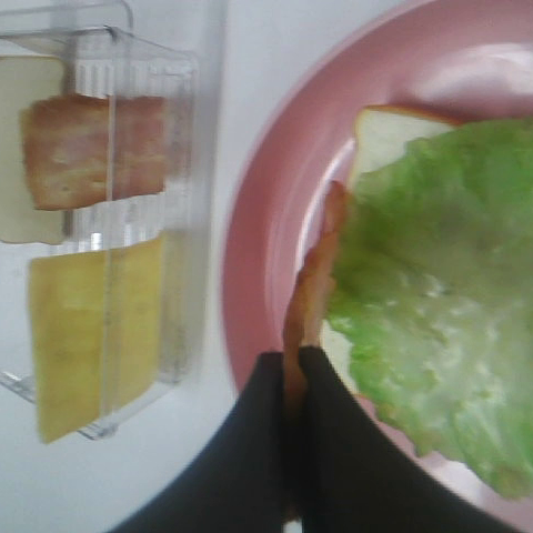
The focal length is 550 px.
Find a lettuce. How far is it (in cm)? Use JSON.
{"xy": [481, 334], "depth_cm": 16.9}
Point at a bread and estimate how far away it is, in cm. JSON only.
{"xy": [392, 133], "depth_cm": 18.1}
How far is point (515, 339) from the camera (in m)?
0.163
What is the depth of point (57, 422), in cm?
22.9
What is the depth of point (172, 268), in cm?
27.8
